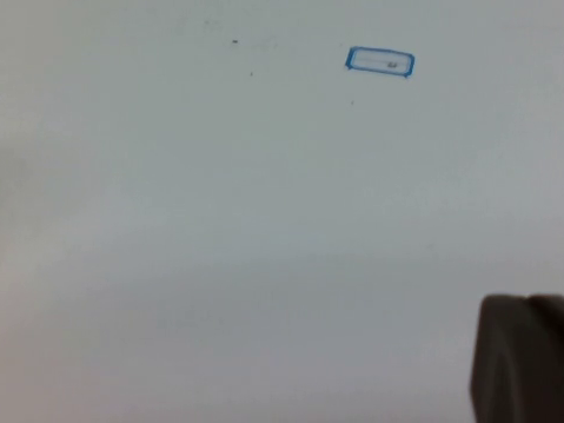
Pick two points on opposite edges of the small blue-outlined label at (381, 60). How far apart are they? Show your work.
Real span: about 4.0 cm
Opposite edges: (347, 56), (414, 65)
Apparent span = sqrt((414 - 347)^2 + (65 - 56)^2) = 68 px
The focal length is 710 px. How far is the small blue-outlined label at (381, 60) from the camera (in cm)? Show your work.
Depth = focal length * real span / apparent span = 710 * 4.0 / 68 = 41.8 cm
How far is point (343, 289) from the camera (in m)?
0.31
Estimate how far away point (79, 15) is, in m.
0.46
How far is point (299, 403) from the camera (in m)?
0.27
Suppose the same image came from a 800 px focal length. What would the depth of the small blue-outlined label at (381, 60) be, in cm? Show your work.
Depth = focal length * real span / apparent span = 800 * 4.0 / 68 = 47.1 cm
